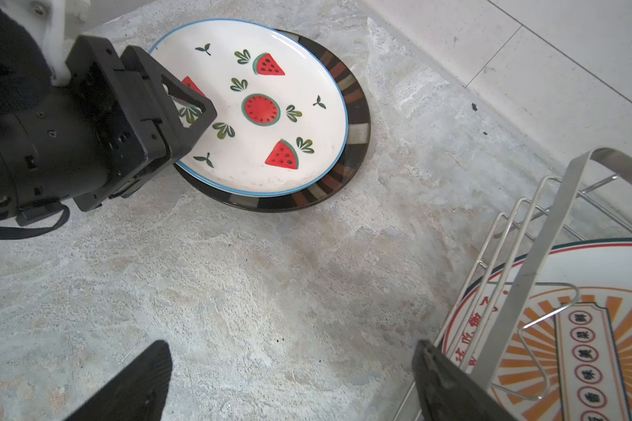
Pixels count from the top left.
Input: How wide does the watermelon plate at <260, 106> measure?
A. 6.5 cm
B. 4.0 cm
Output: B
Input: I need to know which is nearer the camera, the dish rack at <547, 246> or the bench at <248, 299>.
A. the bench
B. the dish rack
Output: B
Input: How distant is the dish rack at <547, 246> from the dark-rimmed plate at <356, 135>?
A. 3.9 cm
B. 6.4 cm
C. 17.6 cm
D. 10.6 cm
Output: C
